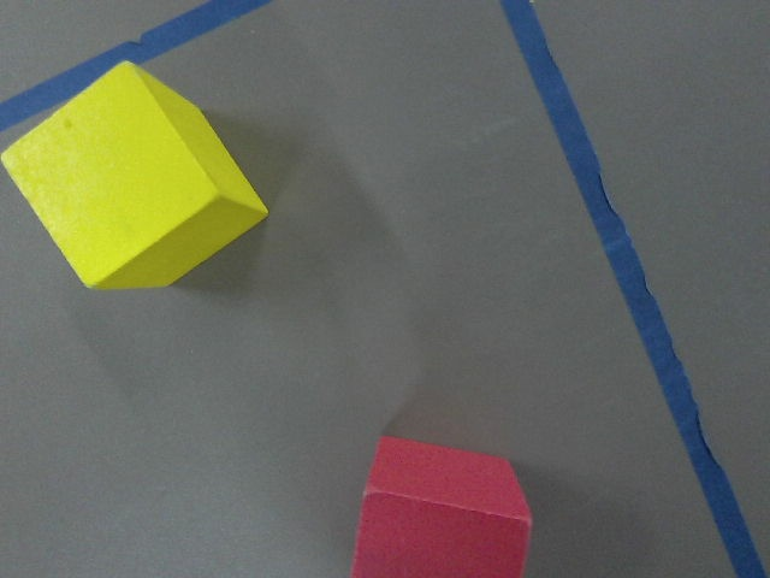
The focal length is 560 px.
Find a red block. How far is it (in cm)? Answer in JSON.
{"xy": [445, 512], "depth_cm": 16.2}
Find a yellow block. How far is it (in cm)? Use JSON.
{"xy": [126, 175], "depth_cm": 16.2}
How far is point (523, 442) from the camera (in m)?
0.210
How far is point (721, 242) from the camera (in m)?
0.200
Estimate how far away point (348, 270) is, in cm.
21.0
